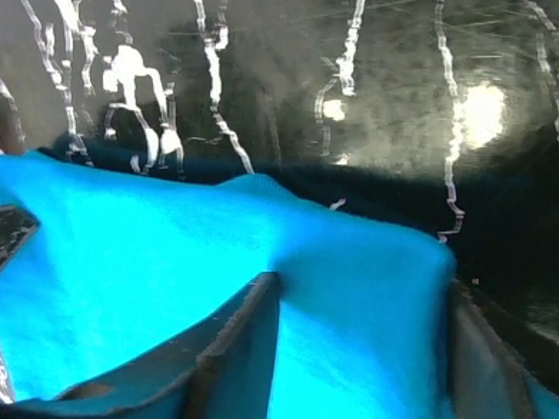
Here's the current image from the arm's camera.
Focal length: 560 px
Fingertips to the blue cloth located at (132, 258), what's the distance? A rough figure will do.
around 0.09 meters
